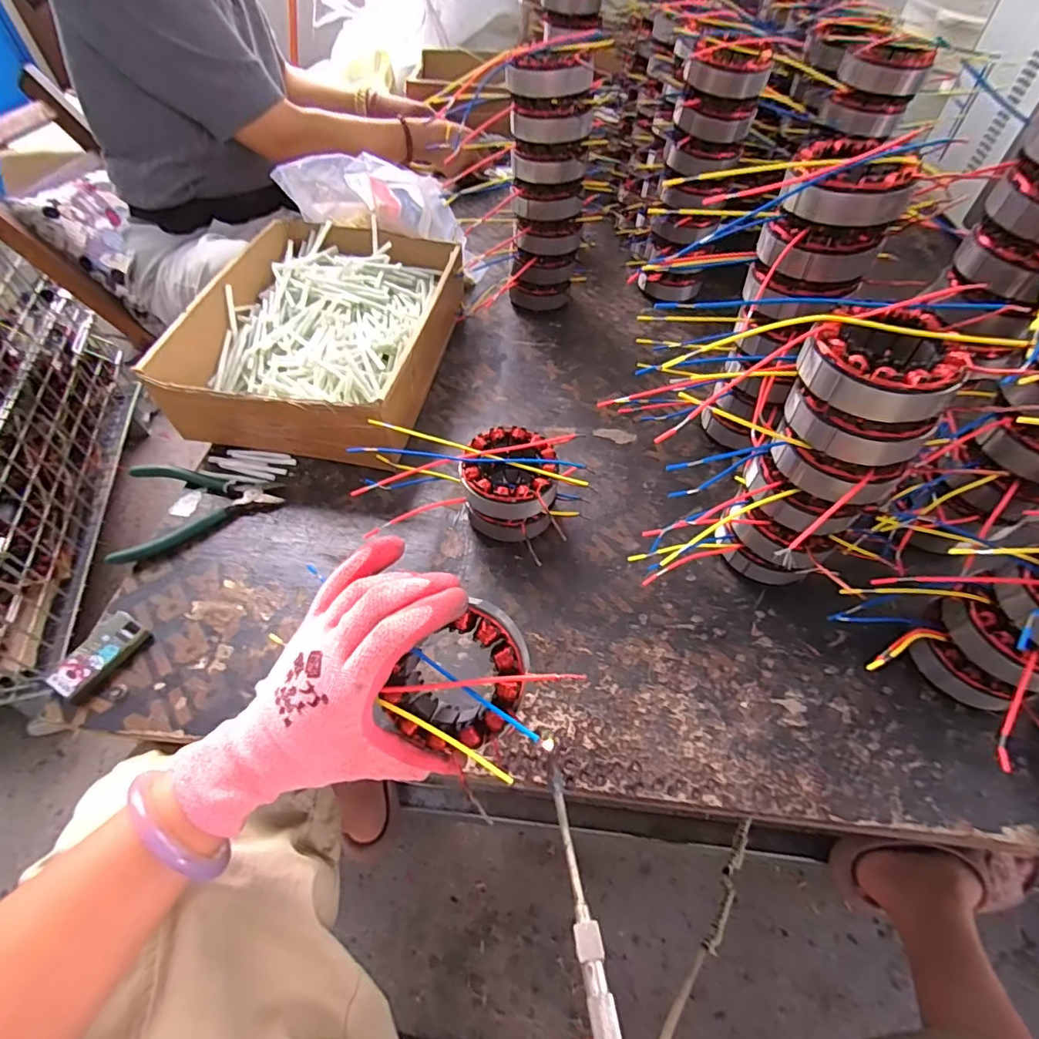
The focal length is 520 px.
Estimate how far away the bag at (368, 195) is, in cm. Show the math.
Edge pixels: (274, 179), (449, 205)
Actual size: about 22.2 cm
Apparent size = sqrt((449 - 274)^2 + (205 - 179)^2) = 177 px
Depth = focal length * actual size / apparent size = 520 * 22.2 / 177 = 65.2 cm
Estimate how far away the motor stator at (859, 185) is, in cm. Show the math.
Edge pixels: (782, 204), (908, 204)
Actual size: about 9.3 cm
Apparent size = 908 - 782 = 126 px
Depth = focal length * actual size / apparent size = 520 * 9.3 / 126 = 38.4 cm
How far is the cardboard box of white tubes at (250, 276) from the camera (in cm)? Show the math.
Edge pixels: (138, 361), (443, 359)
Actual size: about 34.9 cm
Apparent size = sqrt((443 - 138)^2 + (361 - 359)^2) = 305 px
Depth = focal length * actual size / apparent size = 520 * 34.9 / 305 = 59.5 cm
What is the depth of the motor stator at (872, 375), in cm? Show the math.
Edge pixels: (796, 368), (967, 368)
Actual size: about 10.7 cm
Apparent size = 967 - 796 = 171 px
Depth = focal length * actual size / apparent size = 520 * 10.7 / 171 = 32.5 cm
